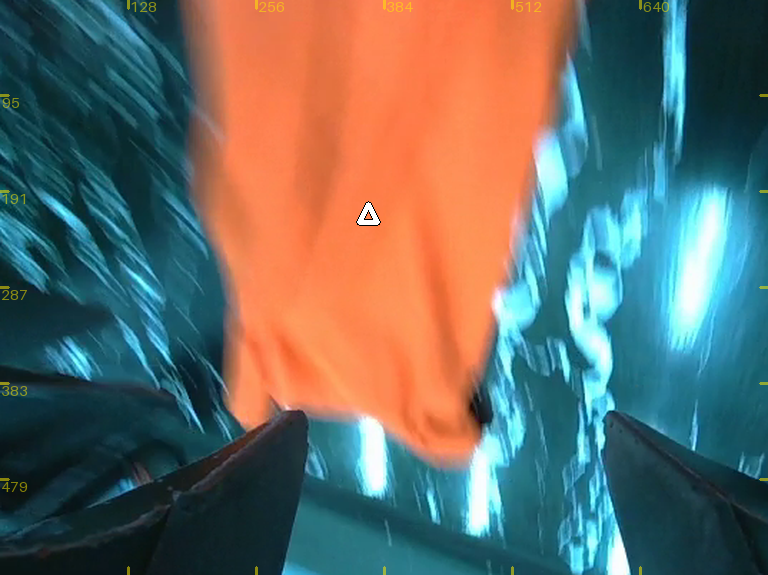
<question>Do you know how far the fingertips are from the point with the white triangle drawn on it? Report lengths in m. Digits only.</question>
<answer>0.167</answer>
